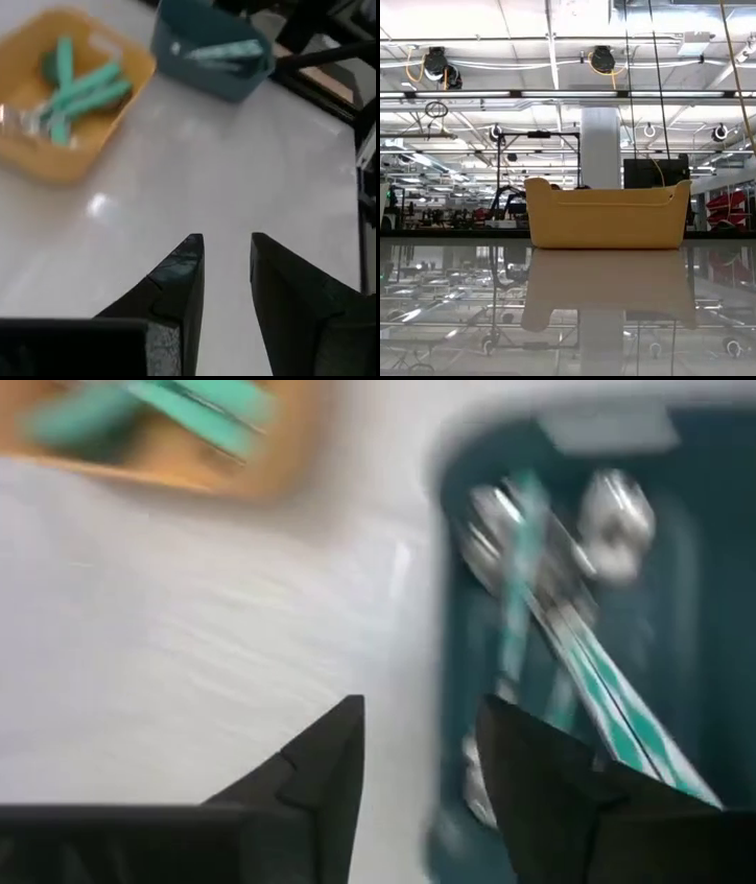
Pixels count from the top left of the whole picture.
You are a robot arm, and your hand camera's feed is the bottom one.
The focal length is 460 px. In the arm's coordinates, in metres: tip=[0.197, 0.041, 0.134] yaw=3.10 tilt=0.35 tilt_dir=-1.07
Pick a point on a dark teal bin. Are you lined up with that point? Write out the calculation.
Dark teal bin: at (751, 561)
Where the gripper would land: (443, 651)
Error right in the picture ≈ 0.132 m
Error up in the picture ≈ 0.045 m
Picture right, in the arm's axes = (cos(yaw), sin(yaw)) = (cos(3.10), sin(3.10)) = (-0.999, 0.042)
Picture up, in the arm's axes = (-sin(yaw), cos(yaw)) = (-0.042, -0.999)
Move = error right * picture right + error up * picture up = 0.132 * (-0.999, 0.042) + 0.045 * (-0.042, -0.999) = (-0.134, -0.039) m
Goal = tip + move = (0.197, 0.041) + (-0.134, -0.039) = (0.063, 0.002) m
Distance to move = sqrt((-0.134)^2 + (-0.039)^2) = 0.140 m
Lined up (within 0.02 m)? 0.140 >= 0.02, so no
